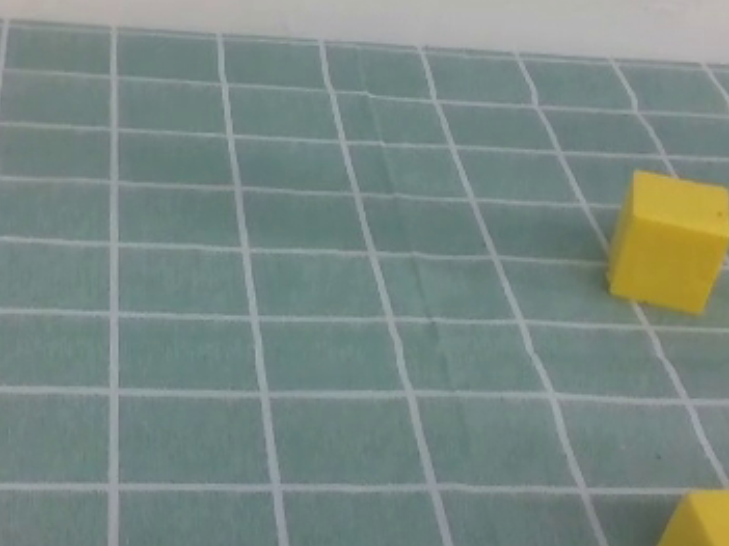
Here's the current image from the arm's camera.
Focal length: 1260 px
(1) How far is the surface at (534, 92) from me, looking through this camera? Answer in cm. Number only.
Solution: 62.1
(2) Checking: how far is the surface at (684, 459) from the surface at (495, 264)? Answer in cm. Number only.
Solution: 11.4
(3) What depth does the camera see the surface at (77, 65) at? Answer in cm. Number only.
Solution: 57.4
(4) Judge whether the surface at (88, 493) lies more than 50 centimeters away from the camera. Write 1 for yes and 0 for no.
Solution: 0
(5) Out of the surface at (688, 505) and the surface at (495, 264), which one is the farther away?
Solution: surface at (495, 264)
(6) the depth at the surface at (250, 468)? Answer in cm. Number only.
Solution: 38.6
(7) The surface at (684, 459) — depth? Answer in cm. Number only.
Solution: 42.0
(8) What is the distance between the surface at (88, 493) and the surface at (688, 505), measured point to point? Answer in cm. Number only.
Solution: 17.2
